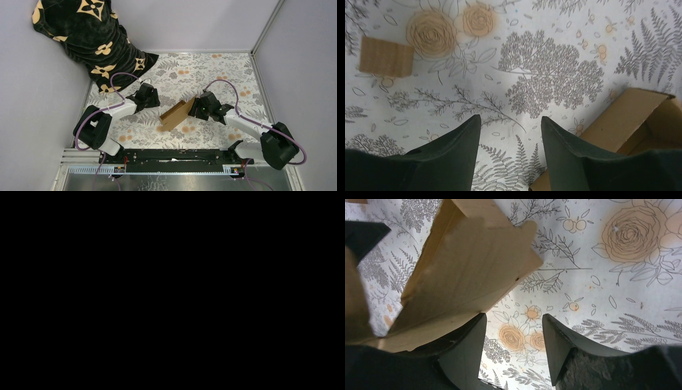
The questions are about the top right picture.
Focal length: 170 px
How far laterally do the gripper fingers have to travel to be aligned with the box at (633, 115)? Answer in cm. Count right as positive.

13.3

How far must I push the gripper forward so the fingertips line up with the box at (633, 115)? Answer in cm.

2.2

